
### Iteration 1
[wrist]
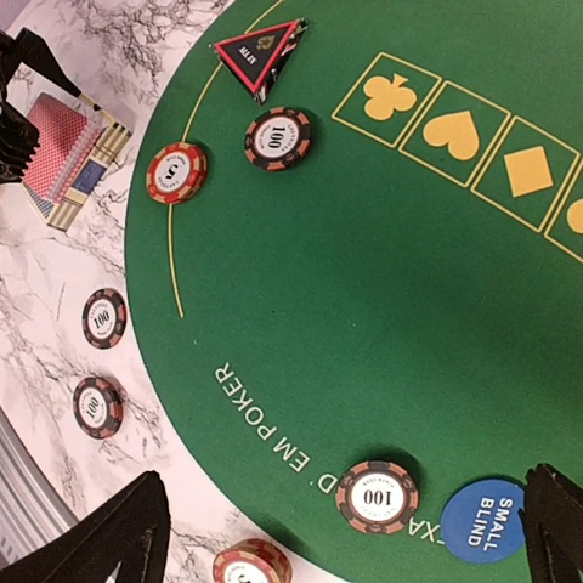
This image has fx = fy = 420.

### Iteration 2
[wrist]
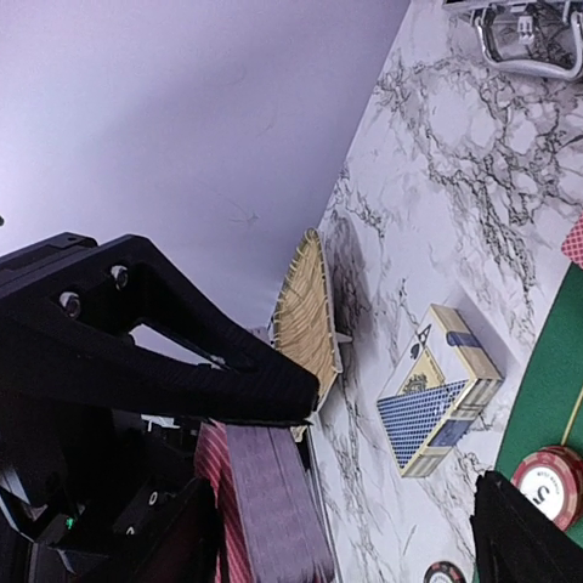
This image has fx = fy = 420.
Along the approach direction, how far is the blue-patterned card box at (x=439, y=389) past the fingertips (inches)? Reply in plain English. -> The remaining forward travel before the fingers are even with the blue-patterned card box at (x=439, y=389) is 4.6 inches.
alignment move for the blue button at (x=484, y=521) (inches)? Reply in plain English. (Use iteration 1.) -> The gripper is lined up with the blue button at (x=484, y=521) once it moves 2.8 inches to the right and 3.9 inches down.
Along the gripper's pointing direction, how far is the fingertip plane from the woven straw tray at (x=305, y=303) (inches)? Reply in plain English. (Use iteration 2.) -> The fingertips would draw even with the woven straw tray at (x=305, y=303) after a forward move of 13.8 inches.
